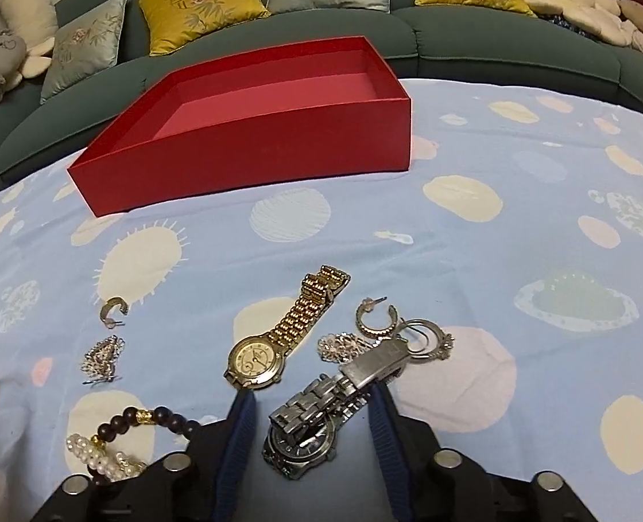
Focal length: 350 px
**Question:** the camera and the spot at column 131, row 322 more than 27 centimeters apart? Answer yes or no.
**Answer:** no

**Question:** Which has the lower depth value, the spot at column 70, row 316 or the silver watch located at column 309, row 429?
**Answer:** the silver watch located at column 309, row 429

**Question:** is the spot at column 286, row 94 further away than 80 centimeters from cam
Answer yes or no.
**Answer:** no

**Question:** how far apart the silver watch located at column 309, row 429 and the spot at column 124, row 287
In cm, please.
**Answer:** ~13.7 centimeters

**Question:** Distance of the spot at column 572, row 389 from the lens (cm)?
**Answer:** ~10.8 centimeters

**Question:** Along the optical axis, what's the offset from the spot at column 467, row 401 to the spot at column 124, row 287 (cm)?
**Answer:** ~6.6 centimeters

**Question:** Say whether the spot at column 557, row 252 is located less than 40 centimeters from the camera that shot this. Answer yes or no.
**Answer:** yes

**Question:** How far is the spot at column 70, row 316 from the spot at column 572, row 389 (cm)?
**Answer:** ~25.9 centimeters

